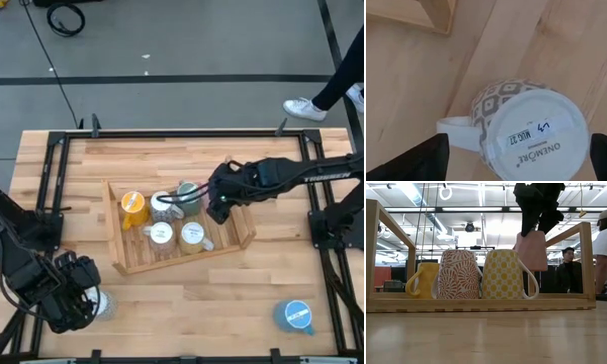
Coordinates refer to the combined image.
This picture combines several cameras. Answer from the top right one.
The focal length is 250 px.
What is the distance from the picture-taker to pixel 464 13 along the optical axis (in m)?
0.250

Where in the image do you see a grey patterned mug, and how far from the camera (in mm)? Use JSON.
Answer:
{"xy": [533, 139], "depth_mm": 155}

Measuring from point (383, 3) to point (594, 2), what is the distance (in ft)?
0.663

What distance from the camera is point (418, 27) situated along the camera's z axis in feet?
0.772

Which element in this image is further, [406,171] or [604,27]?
[604,27]

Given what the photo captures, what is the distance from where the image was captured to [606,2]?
259 millimetres

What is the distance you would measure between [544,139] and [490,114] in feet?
0.122

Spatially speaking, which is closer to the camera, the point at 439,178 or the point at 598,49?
the point at 439,178

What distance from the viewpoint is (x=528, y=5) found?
0.832ft

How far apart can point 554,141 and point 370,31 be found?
0.195 meters

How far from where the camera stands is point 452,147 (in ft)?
0.821

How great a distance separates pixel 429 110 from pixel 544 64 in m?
0.123

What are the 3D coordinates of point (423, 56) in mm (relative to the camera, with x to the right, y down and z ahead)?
(-60, -33, 248)

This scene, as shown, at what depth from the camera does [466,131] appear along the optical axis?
0.544ft

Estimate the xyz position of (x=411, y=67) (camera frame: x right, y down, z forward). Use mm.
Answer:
(-71, -21, 247)

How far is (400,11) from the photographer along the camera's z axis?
22.2cm

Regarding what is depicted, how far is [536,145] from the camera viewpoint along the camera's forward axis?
6.09 inches

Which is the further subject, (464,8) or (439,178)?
(464,8)
